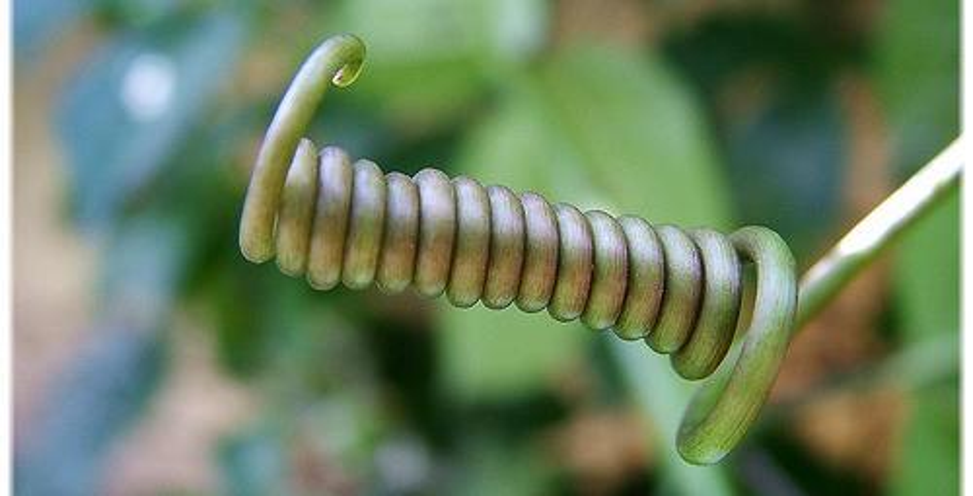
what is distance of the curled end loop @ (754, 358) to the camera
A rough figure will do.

12 cm

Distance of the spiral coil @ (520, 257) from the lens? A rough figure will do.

11 cm

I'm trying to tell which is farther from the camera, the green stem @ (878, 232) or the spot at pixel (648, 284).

the green stem @ (878, 232)

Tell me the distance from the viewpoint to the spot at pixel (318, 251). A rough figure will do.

11 cm

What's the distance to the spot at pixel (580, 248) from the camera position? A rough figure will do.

11 cm

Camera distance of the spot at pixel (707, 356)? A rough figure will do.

12 cm

